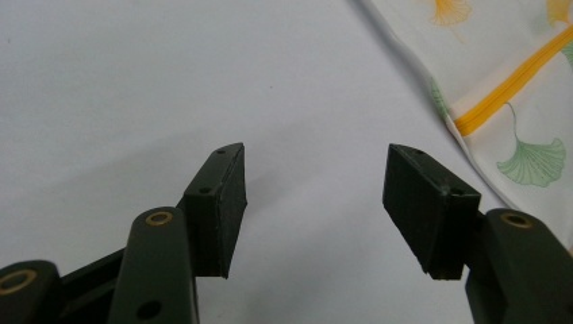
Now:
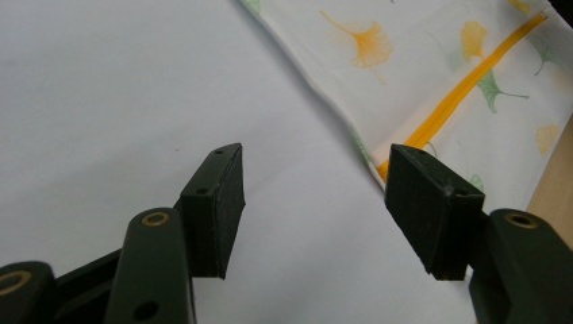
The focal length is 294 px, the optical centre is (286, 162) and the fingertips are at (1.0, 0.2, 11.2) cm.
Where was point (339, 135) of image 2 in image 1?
[416, 88]
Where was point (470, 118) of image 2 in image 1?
[553, 83]
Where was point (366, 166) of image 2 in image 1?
[443, 120]
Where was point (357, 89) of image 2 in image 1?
[436, 45]
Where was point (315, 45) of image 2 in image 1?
[395, 0]
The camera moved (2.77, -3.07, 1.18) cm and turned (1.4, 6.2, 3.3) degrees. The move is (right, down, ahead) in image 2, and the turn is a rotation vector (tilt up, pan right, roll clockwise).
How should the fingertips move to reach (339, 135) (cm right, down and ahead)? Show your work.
In image 1: (416, 88)
Lens distortion: small
With the camera's turn undone = (416, 88) rotated by (-1.4, -6.2, -3.3) degrees = (375, 92)
Parallax in y = 92 - 135 = -43 px
Pixels from centre = 92 - 162 = -70 px
Depth = (focal length * move down - pixels from centre * move ahead) / parallax = (294 * (-3.07) - (-70) * 1.18) / (-43) = (-902.58 - (-82.6)) / (-43) = -819.98 / (-43) = 19.1 cm
Right of the camera = (x - centre x) * depth / focal length = (339 - 286) * 19.1 / 294 = 3.4 cm
Down from the camera = (y - centre y) * depth / focal length = (135 - 162) * 19.1 / 294 = -1.8 cm
From the fingertips = (right, down, depth) - fingertips = (3.4, -1.8, 19.1) - (1.0, 0.2, 11.2) = (2.4, -2.0, 7.9) cm
Would closing now pinch that exact spot? no
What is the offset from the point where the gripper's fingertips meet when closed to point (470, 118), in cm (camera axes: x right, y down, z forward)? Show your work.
In image 1: (553, 83)
Lens distortion: small
With the camera's turn undone = (553, 83) rotated by (-1.4, -6.2, -3.3) degrees = (494, 84)
Parallax in y = 84 - 118 = -34 px
Pixels from centre = 84 - 162 = -78 px
Depth = (focal length * move down - pixels from centre * move ahead) / parallax = (294 * (-3.07) - (-78) * 1.18) / (-34) = (-902.58 - (-92.04)) / (-34) = -810.54 / (-34) = 23.8 cm
Right of the camera = (x - centre x) * depth / focal length = (470 - 286) * 23.8 / 294 = 14.9 cm
Down from the camera = (y - centre y) * depth / focal length = (118 - 162) * 23.8 / 294 = -3.6 cm
From the fingertips = (right, down, depth) - fingertips = (14.9, -3.6, 23.8) - (1.0, 0.2, 11.2) = (13.9, -3.8, 12.6) cm
Would closing now pinch that exact spot? no
